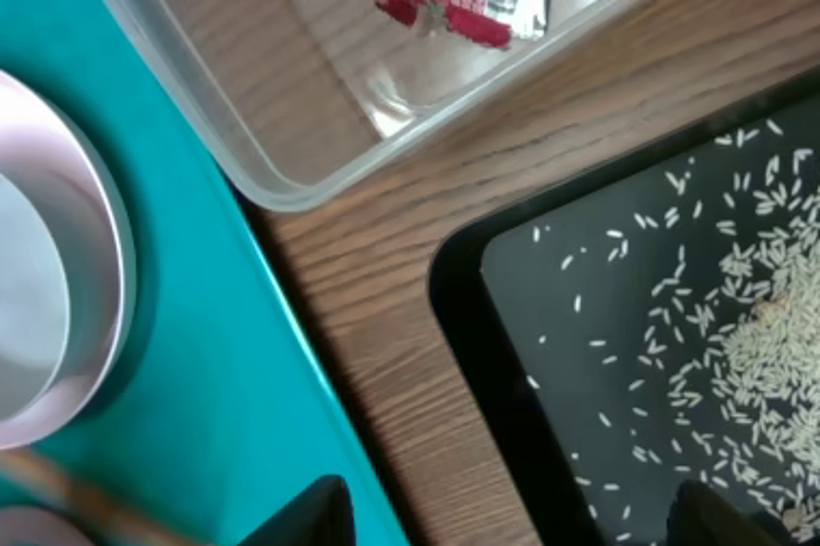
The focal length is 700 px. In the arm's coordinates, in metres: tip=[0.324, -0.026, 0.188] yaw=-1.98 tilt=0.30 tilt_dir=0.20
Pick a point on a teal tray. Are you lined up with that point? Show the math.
Teal tray: pixel (214, 426)
Where the gripper would land: (593, 261)
Offset right in the picture ~ -0.177 m
Offset up in the picture ~ -0.088 m
Picture right, in the arm's axes = (cos(yaw), sin(yaw)) = (cos(-1.98), sin(-1.98)) = (-0.398, -0.917)
Picture up, in the arm's axes = (-sin(yaw), cos(yaw)) = (0.917, -0.398)
Move = offset right * picture right + offset up * picture up = -0.177 * (-0.398, -0.917) + (-0.088) * (0.917, -0.398) = (-0.010, 0.197) m
Goal = tip + move = (0.324, -0.026) + (-0.010, 0.197) = (0.314, 0.171) m
Distance to move = sqrt((-0.010)**2 + 0.197**2) = 0.197 m
Lined up (within 0.02 m)? 0.197 >= 0.02, so no
